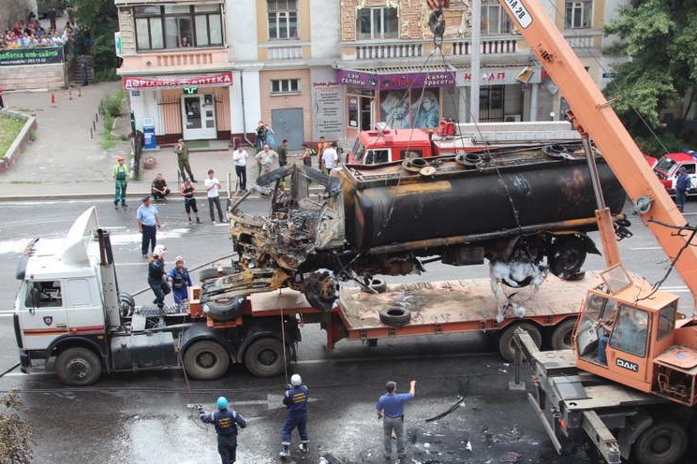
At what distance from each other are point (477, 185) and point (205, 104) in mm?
20697

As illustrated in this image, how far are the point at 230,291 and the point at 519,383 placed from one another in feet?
16.3

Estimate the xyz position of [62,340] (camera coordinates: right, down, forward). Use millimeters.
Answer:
(-4642, 1755, 14792)

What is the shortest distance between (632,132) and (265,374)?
2070 centimetres

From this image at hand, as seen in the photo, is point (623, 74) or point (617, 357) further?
point (623, 74)

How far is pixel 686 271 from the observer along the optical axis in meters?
12.2

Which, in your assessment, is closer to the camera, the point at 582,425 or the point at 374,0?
the point at 582,425

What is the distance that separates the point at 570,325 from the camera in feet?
50.9

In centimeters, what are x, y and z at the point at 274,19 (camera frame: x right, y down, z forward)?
(-264, -765, 3300)

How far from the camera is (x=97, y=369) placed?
15060 mm

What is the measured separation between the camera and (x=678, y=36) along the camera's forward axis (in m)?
28.5

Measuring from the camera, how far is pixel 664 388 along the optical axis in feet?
38.1

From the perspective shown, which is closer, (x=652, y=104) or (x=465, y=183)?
(x=465, y=183)

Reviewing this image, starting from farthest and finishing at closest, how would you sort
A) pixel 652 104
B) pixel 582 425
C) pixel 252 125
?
pixel 252 125 > pixel 652 104 > pixel 582 425

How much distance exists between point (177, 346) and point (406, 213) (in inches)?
171

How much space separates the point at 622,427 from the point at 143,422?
23.0ft

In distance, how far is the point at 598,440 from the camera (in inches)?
438

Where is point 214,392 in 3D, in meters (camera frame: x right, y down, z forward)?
(-2.19, 2.61, 14.81)

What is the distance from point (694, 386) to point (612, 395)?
3.39ft

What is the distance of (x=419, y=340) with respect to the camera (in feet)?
55.1

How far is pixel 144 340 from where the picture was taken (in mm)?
15091

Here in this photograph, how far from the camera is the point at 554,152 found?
15.6 meters

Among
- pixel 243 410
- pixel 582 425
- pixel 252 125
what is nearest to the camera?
pixel 582 425
